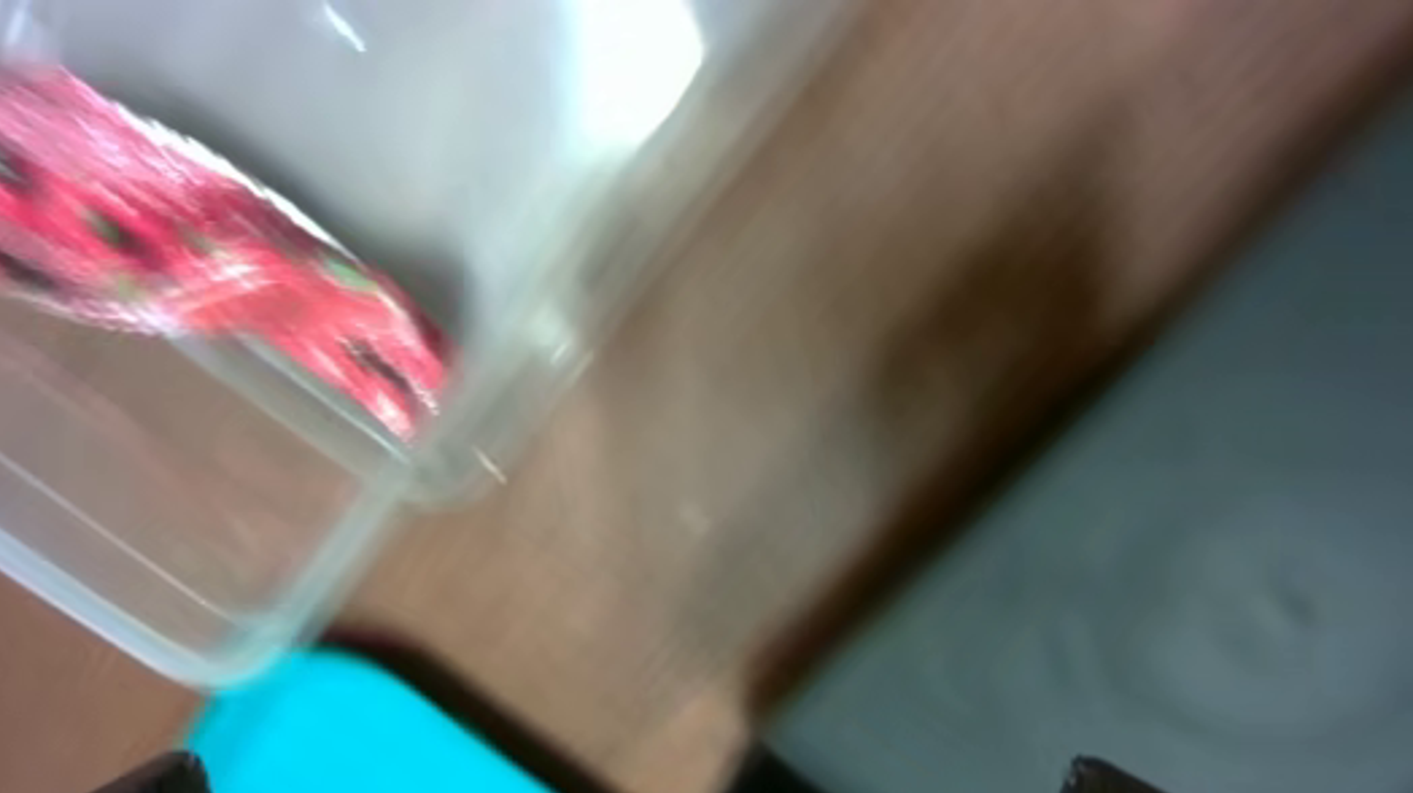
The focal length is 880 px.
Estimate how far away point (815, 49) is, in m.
0.20
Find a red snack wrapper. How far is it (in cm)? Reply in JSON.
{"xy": [4, 176], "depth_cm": 19.8}
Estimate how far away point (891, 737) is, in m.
0.25
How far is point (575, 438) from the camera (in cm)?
24.4
